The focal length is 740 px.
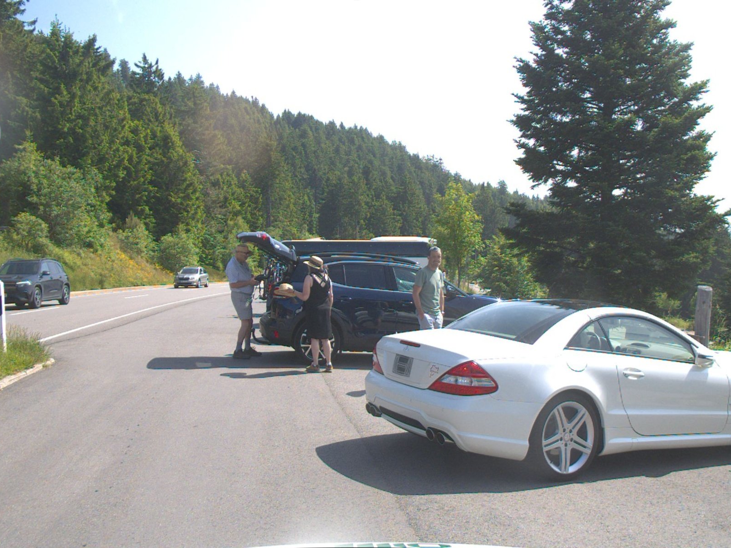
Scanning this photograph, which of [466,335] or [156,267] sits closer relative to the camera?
[466,335]

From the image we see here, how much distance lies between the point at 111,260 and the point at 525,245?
43925 millimetres

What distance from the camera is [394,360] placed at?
623 cm

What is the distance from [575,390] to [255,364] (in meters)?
6.20

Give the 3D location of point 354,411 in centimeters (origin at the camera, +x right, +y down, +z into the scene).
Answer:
(-12, 139, 782)

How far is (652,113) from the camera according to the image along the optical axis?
20.7m

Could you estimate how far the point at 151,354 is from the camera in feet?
39.4

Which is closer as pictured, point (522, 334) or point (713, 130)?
point (522, 334)

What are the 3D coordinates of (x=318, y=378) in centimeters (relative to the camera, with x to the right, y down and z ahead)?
(-63, 134, 990)

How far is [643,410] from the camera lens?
592 cm

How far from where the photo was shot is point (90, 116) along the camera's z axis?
58.9m

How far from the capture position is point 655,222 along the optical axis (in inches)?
724

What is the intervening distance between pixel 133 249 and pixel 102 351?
55485 millimetres

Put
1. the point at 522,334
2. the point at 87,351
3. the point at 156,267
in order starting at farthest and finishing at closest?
1. the point at 156,267
2. the point at 87,351
3. the point at 522,334

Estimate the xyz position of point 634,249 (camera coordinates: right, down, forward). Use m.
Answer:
(6.72, -0.60, 18.55)

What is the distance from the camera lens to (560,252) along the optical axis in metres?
20.8

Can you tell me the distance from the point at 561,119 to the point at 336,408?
1405 cm

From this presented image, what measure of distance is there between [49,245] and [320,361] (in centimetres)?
3904

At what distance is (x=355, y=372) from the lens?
10570 mm

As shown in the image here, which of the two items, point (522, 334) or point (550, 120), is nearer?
point (522, 334)

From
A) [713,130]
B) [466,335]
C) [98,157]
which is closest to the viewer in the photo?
[466,335]

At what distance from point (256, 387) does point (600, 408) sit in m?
4.65

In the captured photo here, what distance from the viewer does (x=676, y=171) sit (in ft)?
62.8
